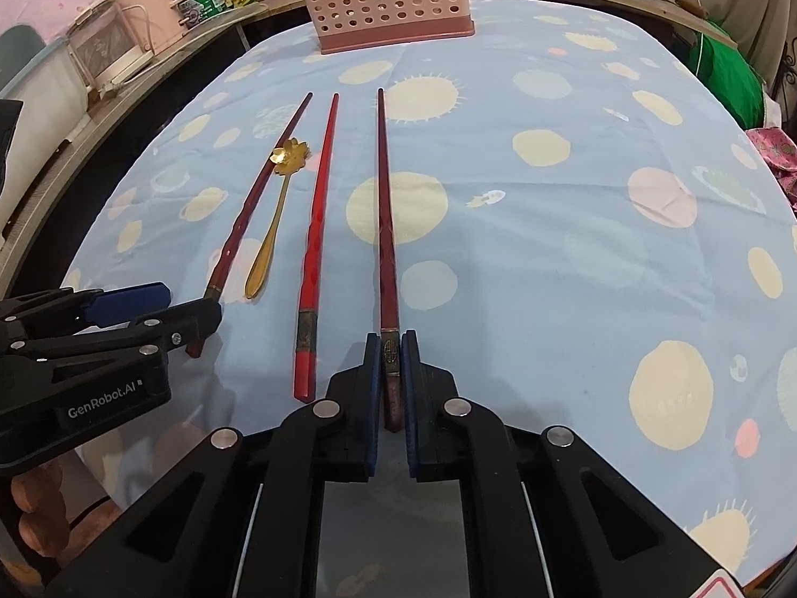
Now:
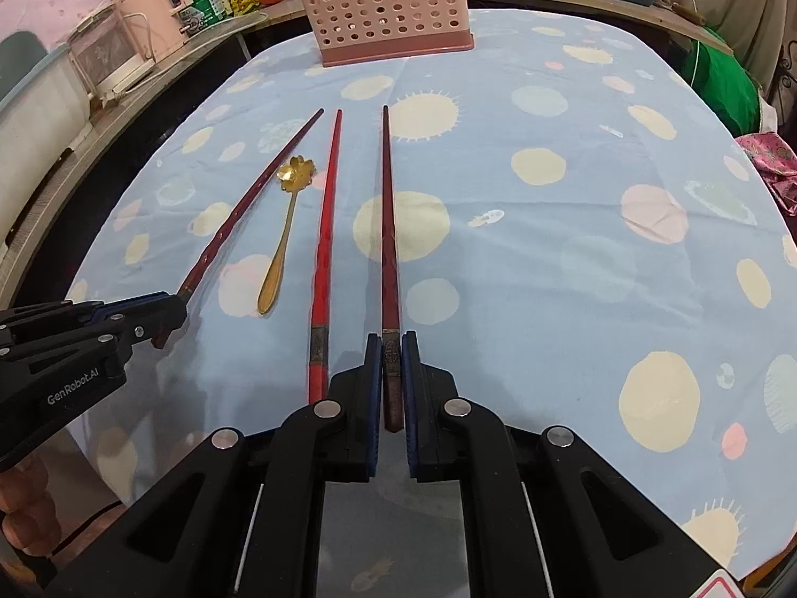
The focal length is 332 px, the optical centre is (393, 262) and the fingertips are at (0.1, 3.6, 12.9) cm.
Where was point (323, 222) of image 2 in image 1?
[316, 203]
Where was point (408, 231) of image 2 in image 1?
[404, 213]
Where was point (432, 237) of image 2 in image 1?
[429, 218]
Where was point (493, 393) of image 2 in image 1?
[493, 385]
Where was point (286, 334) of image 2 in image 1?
[273, 319]
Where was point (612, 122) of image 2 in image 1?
[617, 106]
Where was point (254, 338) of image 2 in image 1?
[241, 324]
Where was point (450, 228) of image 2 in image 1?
[448, 209]
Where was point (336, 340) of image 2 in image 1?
[326, 325]
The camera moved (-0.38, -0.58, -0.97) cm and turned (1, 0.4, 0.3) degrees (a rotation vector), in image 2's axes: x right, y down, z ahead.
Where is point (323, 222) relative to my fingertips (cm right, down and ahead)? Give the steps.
Same point in image 1: (316, 203)
Lens distortion: small
Corrected for the turn = (316, 203) rotated by (-1, -0.4, -0.3) degrees = (313, 209)
Shift in y = 209 − 222 = -13 px
Pixels from centre = 209 − 262 = -53 px
Depth = (focal length × move down − pixels from centre × move ahead) ÷ shift = (332 × (-0.58) − (-53) × (-0.97)) ÷ (-13) = (-192.56 − 51.41) ÷ (-13) = -243.97 ÷ (-13) = 18.8 cm
Right of the camera = (x − centre x) × depth ÷ focal length = (323 − 393) × 18.8 ÷ 332 = -4.0 cm
Down from the camera = (y − centre y) × depth ÷ focal length = (222 − 262) × 18.8 ÷ 332 = -2.3 cm
Offset = (right, down, depth) − fingertips = (-4.0, -2.3, 18.8) − (0.1, 3.6, 12.9) = (-4.1, -5.9, 5.9) cm
Between the fingers? no
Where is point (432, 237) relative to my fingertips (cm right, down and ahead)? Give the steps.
Same point in image 1: (429, 218)
Lens distortion: small
Corrected for the turn = (429, 218) rotated by (-1, -0.4, -0.3) degrees = (426, 224)
Shift in y = 224 − 237 = -13 px
Pixels from centre = 224 − 262 = -38 px
Depth = (focal length × move down − pixels from centre × move ahead) ÷ shift = (332 × (-0.58) − (-38) × (-0.97)) ÷ (-13) = (-192.56 − 36.86) ÷ (-13) = -229.42 ÷ (-13) = 17.6 cm
Right of the camera = (x − centre x) × depth ÷ focal length = (432 − 393) × 17.6 ÷ 332 = 2.1 cm
Down from the camera = (y − centre y) × depth ÷ focal length = (237 − 262) × 17.6 ÷ 332 = -1.3 cm
Offset = (right, down, depth) − fingertips = (2.1, -1.3, 17.6) − (0.1, 3.6, 12.9) = (2.0, -4.9, 4.7) cm
Between the fingers? no
